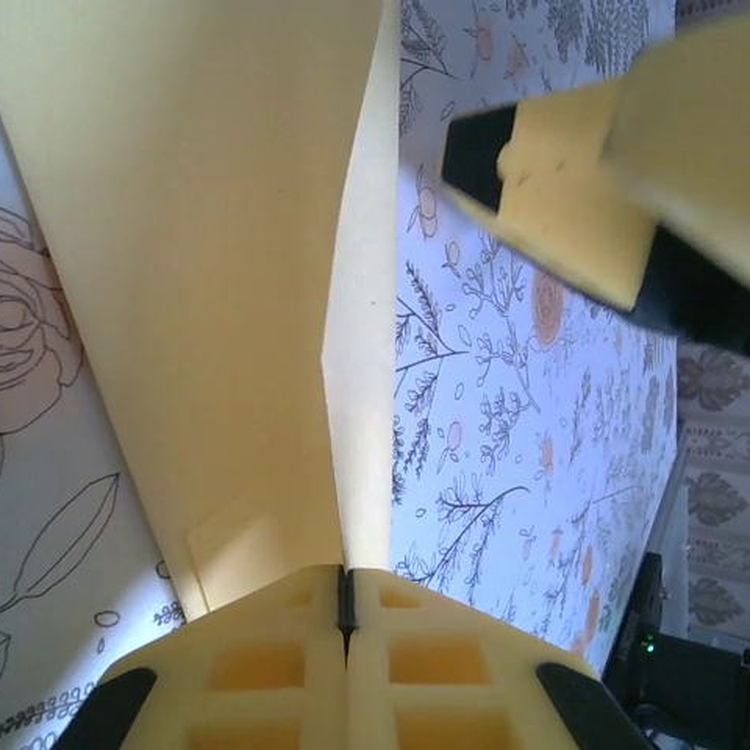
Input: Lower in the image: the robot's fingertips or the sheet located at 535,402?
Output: the robot's fingertips
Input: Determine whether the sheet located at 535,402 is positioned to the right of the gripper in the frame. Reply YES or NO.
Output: YES
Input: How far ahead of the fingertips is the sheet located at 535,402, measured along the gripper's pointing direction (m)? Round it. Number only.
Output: 0.15
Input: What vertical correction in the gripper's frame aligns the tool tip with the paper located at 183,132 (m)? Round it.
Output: 0.06 up
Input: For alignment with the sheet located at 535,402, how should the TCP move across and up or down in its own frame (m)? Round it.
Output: 0.08 right and 0.04 down
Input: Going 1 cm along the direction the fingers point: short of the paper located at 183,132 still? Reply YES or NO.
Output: YES
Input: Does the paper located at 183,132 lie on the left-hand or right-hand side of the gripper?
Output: left
